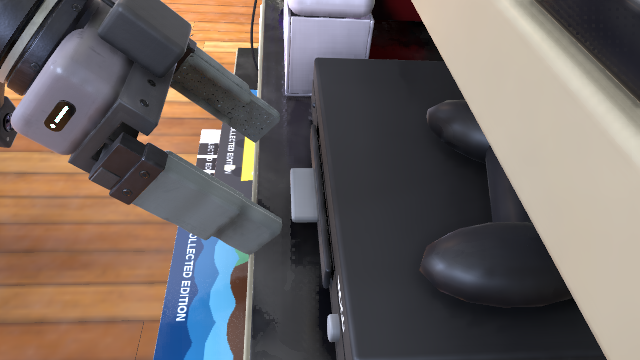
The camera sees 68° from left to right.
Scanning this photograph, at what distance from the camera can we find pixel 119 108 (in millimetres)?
209

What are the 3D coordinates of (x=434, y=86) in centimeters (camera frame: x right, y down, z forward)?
(9.1, -7.4, 37.4)

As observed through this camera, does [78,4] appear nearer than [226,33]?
Yes

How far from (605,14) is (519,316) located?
0.641 ft

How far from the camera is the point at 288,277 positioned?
29.6 centimetres

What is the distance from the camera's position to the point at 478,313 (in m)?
0.220

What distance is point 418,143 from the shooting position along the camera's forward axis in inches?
12.44

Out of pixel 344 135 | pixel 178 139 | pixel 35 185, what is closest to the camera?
pixel 344 135

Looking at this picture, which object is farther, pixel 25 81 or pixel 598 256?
pixel 25 81

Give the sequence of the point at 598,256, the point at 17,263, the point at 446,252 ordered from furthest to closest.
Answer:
1. the point at 17,263
2. the point at 446,252
3. the point at 598,256

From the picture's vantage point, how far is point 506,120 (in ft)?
0.227

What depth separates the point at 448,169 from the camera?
0.298 m

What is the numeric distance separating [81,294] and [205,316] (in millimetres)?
433

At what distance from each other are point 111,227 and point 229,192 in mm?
600

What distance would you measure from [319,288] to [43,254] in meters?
0.595

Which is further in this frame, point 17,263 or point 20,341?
point 17,263

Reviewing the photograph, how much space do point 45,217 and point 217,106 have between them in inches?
23.32

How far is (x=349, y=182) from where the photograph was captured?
28.2 centimetres

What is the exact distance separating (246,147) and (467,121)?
27.8cm

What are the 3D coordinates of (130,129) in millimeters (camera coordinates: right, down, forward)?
(-94, -25, 234)

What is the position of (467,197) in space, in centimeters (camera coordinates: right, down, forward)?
(8.7, 1.0, 28.0)

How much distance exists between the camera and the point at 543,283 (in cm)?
20.2

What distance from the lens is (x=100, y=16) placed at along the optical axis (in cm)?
23.0
